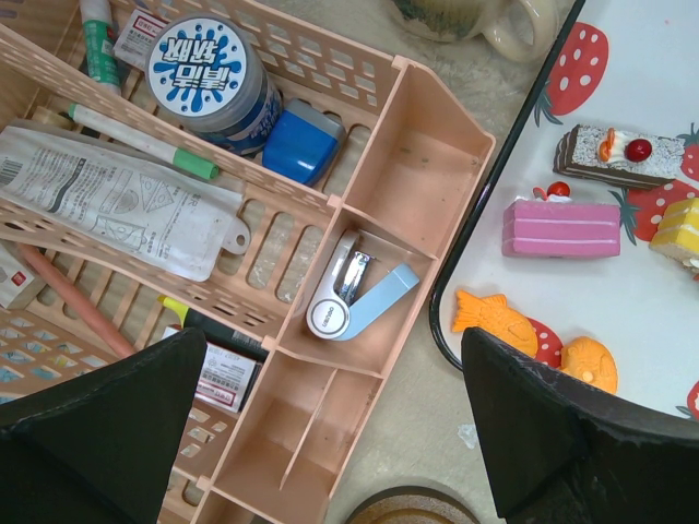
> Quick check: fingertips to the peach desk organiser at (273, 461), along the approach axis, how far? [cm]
0.7 cm
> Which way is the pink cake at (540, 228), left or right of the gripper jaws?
Right
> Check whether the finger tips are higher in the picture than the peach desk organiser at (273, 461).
Yes
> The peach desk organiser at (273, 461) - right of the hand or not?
No
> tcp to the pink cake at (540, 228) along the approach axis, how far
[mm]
113 mm
